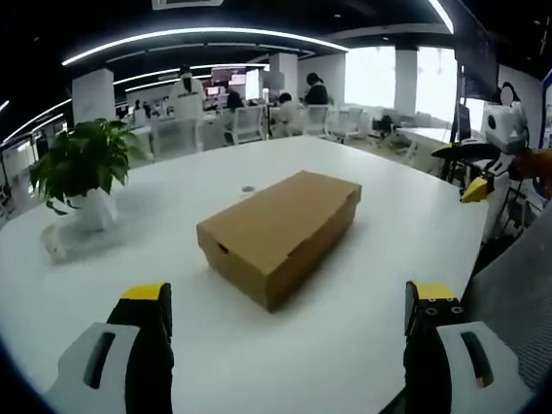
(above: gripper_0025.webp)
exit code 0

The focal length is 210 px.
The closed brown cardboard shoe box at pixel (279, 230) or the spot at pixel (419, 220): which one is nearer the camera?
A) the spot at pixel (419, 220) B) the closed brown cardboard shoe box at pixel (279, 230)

B

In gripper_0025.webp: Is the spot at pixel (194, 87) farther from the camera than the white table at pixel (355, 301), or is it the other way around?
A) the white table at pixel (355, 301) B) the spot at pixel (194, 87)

B

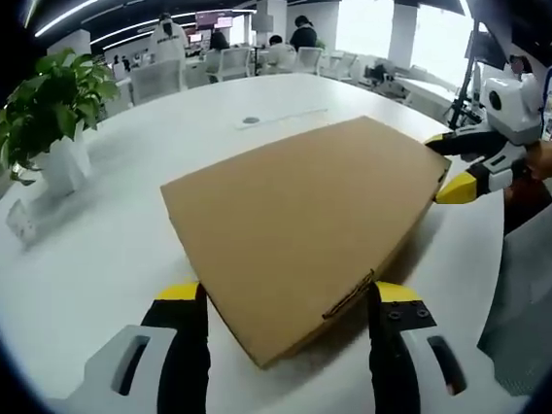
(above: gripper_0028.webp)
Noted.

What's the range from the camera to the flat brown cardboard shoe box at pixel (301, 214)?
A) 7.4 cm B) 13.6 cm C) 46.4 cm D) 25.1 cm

B

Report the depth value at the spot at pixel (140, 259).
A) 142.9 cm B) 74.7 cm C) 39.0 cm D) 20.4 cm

D

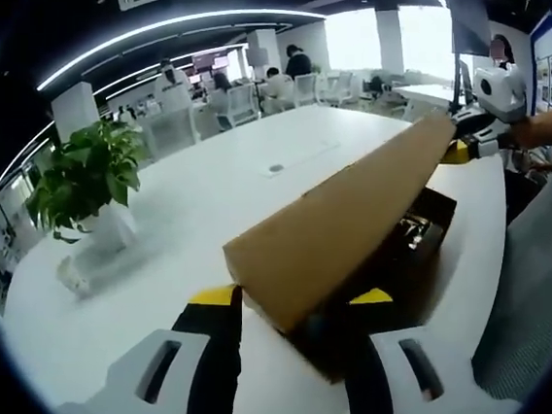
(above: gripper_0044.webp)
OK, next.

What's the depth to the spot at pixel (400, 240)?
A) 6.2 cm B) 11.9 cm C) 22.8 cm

C

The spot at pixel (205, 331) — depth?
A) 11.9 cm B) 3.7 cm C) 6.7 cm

C

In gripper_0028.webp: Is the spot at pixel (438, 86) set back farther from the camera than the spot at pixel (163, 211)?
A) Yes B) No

A

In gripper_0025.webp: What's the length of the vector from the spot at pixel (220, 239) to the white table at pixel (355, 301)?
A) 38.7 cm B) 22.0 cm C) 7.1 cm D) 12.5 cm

B

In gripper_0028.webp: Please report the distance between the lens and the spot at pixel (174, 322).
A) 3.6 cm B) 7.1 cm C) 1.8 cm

B

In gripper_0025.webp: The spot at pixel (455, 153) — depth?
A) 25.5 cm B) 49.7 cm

A

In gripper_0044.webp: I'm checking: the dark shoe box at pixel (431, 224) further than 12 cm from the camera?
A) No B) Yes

B

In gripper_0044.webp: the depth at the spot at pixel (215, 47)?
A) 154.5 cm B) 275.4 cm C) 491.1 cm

C

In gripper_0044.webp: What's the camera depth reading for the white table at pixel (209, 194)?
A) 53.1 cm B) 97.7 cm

A

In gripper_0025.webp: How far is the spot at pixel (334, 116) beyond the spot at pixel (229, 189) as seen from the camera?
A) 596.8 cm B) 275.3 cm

B

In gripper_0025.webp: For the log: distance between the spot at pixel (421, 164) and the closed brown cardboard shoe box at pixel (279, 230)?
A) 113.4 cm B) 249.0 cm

B

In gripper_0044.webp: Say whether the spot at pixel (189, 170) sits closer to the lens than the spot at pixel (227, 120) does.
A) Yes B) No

A

